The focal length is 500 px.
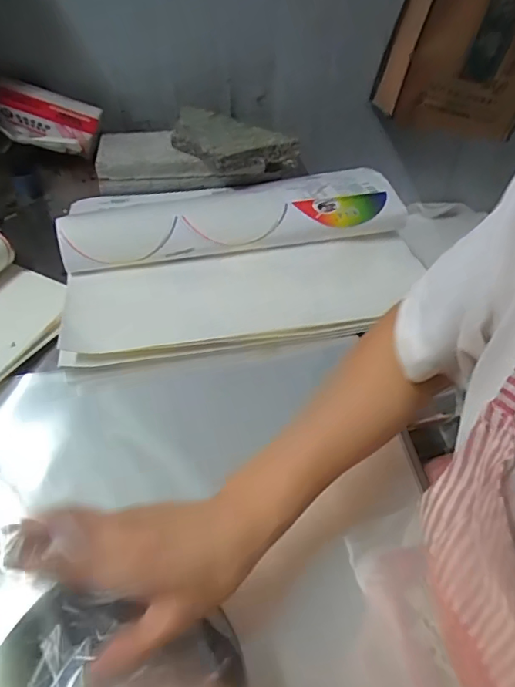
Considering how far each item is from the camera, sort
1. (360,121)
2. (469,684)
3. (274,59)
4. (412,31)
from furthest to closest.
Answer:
(360,121) → (274,59) → (412,31) → (469,684)

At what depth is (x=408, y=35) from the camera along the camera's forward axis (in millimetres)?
784

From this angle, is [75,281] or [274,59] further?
[274,59]

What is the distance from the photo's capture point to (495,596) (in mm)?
321

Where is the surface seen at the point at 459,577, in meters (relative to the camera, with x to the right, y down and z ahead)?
(0.137, 0.158, 0.350)

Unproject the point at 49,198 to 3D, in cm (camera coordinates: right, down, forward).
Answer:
(-33.5, -23.5, 78.8)

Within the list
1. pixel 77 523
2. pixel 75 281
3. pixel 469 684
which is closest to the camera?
pixel 77 523

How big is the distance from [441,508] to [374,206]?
485mm

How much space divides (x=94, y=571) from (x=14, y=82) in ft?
2.58

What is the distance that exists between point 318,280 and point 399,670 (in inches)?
18.22

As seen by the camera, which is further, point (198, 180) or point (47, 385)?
point (198, 180)

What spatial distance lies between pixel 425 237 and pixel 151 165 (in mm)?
682

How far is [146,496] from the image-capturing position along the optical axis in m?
0.57

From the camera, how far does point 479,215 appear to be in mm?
1154

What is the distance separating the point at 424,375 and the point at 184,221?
41.8 centimetres

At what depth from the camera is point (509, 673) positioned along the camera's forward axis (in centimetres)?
31.0

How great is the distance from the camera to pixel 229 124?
2.558ft

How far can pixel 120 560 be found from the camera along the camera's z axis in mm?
295

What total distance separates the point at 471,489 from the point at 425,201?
93.0cm

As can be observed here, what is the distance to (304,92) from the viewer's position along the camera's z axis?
95.7 centimetres

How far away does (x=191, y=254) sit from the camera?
684 mm

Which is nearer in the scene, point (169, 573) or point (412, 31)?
point (169, 573)

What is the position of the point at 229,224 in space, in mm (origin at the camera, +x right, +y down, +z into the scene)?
(-40, -169, 697)
